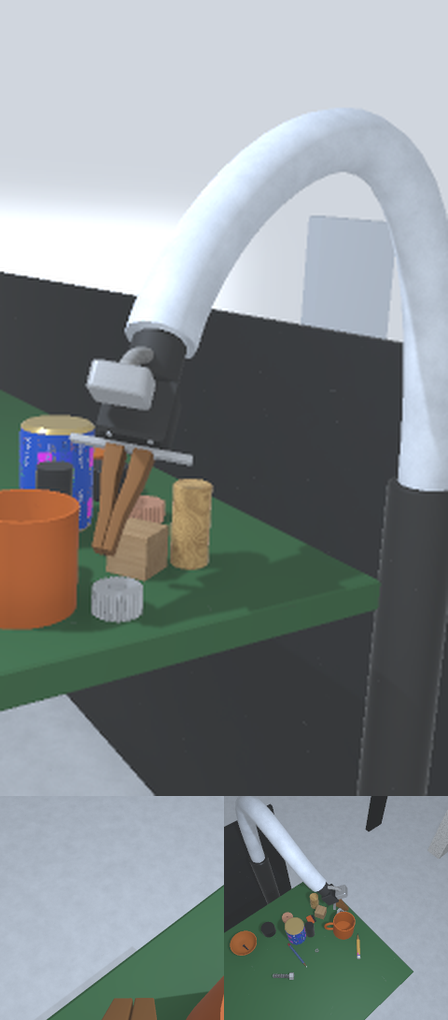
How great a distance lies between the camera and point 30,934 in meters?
1.238

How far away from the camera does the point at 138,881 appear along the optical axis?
4.479 feet

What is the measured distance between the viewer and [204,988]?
169 millimetres

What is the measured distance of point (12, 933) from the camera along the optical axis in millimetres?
1244

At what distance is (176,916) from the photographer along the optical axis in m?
1.250

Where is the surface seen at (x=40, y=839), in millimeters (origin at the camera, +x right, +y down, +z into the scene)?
(-354, -341, 1528)

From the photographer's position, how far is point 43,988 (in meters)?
1.107

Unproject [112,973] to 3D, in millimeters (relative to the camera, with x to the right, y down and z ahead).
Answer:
(0, 42, 178)

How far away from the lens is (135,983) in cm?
17.3

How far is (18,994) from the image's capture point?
3.612 ft

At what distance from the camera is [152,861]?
1427 mm
